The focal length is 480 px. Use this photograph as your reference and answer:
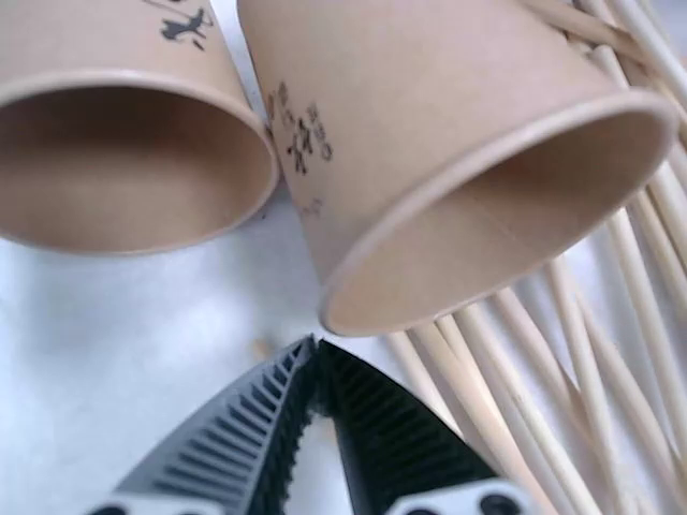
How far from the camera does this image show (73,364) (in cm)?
14.9

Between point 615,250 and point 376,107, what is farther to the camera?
point 615,250

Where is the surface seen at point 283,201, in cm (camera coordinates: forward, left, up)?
(14.9, 1.9, 1.7)

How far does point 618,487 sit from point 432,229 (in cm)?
7.8

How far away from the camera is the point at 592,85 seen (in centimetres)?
7.1

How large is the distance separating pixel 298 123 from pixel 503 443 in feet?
0.303

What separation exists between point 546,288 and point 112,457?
0.134 m

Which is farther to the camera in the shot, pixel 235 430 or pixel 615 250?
pixel 615 250

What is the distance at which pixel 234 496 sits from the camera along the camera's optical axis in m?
0.077

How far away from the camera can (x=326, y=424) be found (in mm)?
133

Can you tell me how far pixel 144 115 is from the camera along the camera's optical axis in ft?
0.507

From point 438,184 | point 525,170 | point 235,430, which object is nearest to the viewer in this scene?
point 438,184

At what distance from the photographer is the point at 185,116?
153 mm

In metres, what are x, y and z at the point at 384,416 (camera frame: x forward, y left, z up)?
(0.097, -0.008, -0.032)

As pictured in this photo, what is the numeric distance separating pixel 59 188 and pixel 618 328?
15.6cm

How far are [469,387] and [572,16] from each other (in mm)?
111

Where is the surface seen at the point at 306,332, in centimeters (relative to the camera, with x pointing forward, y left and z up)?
(14.1, 1.1, -2.2)

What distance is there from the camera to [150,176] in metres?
0.151

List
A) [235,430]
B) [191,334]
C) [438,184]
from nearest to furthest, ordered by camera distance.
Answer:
[438,184]
[235,430]
[191,334]

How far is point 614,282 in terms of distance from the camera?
132 mm

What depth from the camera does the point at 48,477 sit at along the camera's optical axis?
14.4 cm

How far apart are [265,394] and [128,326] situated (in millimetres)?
69
